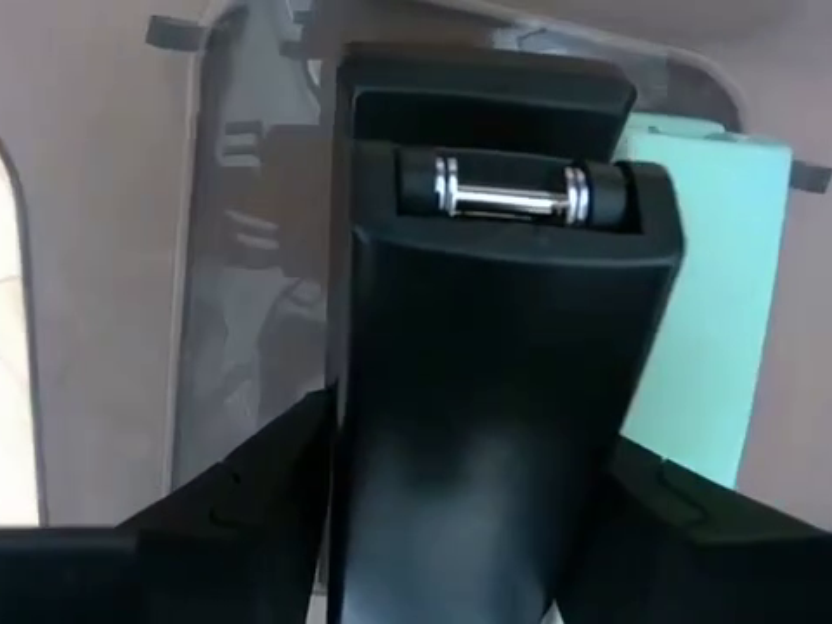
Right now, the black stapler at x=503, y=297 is 0.058m from the gripper tips.
